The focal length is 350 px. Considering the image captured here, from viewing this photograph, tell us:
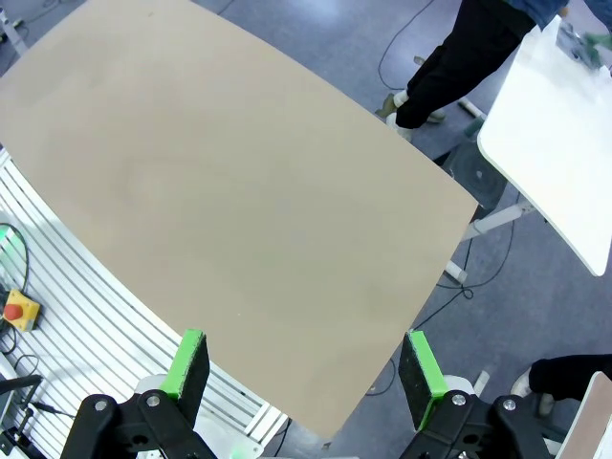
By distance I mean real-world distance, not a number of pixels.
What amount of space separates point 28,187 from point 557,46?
1.905 meters

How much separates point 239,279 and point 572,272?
89.49 inches

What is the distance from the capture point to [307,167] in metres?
0.672

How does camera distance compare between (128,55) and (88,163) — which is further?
(128,55)

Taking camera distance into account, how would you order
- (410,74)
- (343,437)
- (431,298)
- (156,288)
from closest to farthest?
(156,288)
(343,437)
(431,298)
(410,74)

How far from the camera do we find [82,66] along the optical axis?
25.34 inches

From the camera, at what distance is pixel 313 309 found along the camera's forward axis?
61.2 cm

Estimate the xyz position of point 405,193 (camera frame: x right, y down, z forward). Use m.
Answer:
(0.205, -0.091, 0.698)

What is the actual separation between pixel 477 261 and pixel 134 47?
179.0 cm

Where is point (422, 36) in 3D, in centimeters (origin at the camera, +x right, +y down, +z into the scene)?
(78.8, -137.8, 200.7)

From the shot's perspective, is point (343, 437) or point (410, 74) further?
point (410, 74)

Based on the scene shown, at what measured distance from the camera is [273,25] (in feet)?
5.978

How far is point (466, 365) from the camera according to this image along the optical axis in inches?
61.81

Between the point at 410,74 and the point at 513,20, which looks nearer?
the point at 513,20

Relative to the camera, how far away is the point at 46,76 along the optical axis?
0.623 m

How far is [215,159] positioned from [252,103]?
14.9 cm

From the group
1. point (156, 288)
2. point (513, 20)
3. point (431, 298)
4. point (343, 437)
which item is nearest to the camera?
point (156, 288)

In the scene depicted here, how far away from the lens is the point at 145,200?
60.5 cm

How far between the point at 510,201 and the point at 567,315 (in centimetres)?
87.1

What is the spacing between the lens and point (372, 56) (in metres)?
1.877

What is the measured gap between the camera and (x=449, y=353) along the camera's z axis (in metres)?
1.571

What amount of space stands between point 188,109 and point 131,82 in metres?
0.169

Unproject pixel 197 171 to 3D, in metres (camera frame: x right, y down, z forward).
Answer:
(-0.211, -0.126, 0.633)
